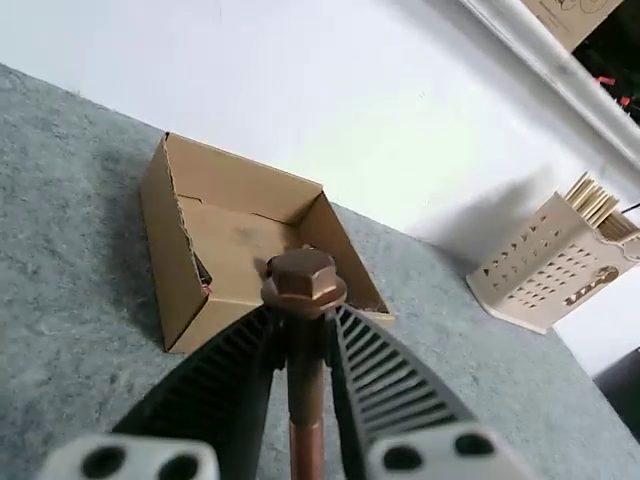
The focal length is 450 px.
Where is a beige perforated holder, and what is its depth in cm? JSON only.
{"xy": [558, 260], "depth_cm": 53.6}
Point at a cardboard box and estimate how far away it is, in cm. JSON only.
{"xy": [223, 212], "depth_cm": 38.2}
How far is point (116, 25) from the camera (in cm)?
35.7
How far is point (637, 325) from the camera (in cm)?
94.2
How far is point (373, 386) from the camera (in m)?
0.088
